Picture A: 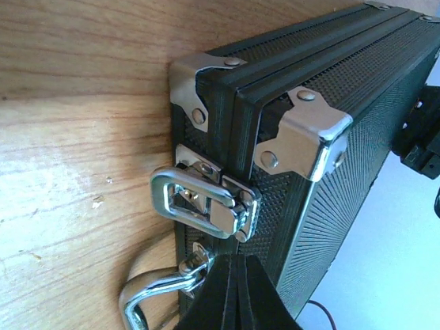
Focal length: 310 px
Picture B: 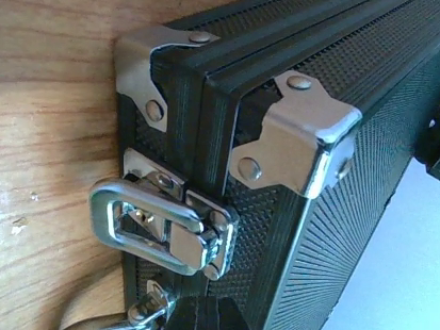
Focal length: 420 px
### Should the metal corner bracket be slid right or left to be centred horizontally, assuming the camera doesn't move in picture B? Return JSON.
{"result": "left"}

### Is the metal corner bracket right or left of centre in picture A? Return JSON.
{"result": "right"}

